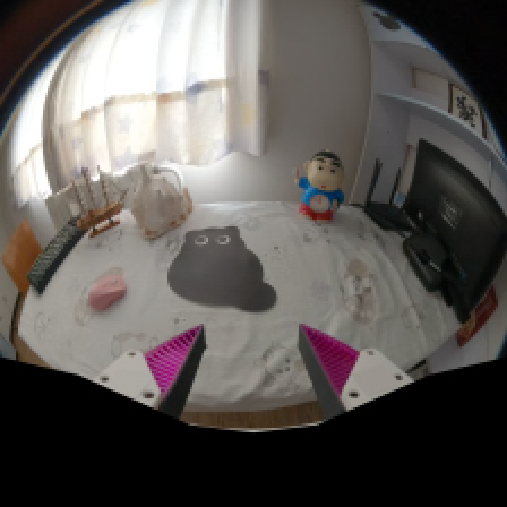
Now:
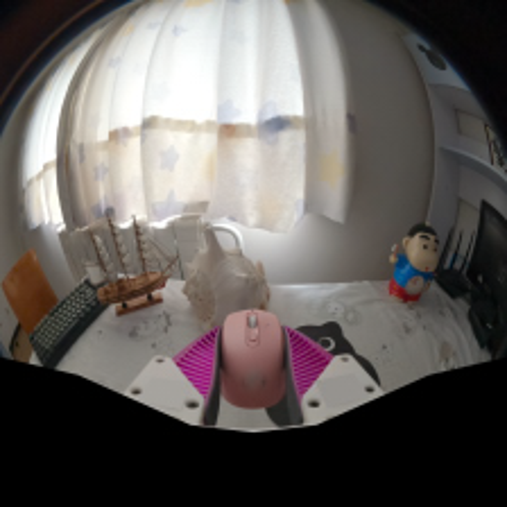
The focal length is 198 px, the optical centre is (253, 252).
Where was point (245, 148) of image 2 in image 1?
[177, 108]
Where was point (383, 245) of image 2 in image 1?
hidden
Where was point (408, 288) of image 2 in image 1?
[313, 206]
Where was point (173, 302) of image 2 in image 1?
[126, 222]
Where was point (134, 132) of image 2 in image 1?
[100, 109]
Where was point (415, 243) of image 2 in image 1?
[313, 165]
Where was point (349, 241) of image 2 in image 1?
[273, 172]
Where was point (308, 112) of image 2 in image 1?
[231, 73]
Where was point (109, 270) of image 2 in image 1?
[84, 203]
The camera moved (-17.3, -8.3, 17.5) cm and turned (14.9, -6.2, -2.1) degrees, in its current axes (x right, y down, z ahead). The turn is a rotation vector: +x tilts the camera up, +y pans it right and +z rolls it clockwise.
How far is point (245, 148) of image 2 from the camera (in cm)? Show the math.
In image 1: (177, 108)
Lens distortion: too large to triangulate
Depth by eye ≈ 49.7 cm
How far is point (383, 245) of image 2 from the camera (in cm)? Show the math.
In image 1: hidden, so can't triangulate
Depth by eye ≈ 68.4 cm
